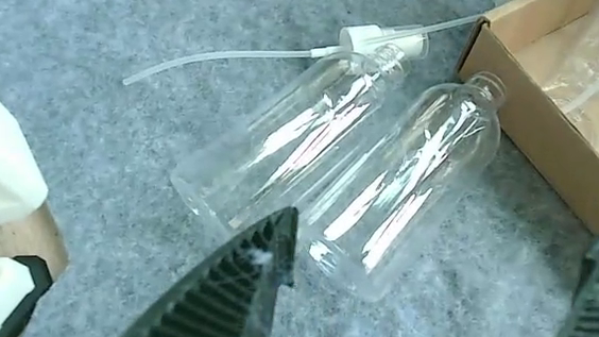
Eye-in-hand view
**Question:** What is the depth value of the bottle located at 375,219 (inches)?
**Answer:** 8.0 in

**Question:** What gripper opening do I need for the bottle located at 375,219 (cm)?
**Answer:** 4.6 cm

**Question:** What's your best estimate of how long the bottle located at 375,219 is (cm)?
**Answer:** 11.7 cm

